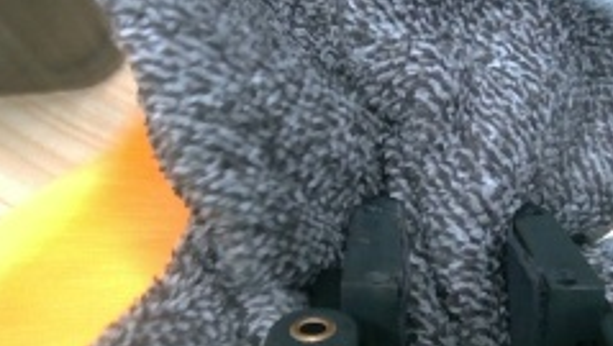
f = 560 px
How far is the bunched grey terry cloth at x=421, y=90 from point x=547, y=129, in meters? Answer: 0.021
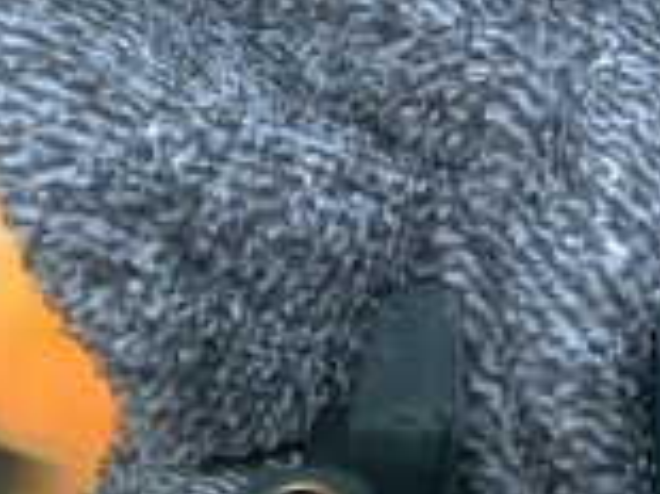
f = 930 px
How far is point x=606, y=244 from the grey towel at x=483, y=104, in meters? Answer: 0.019
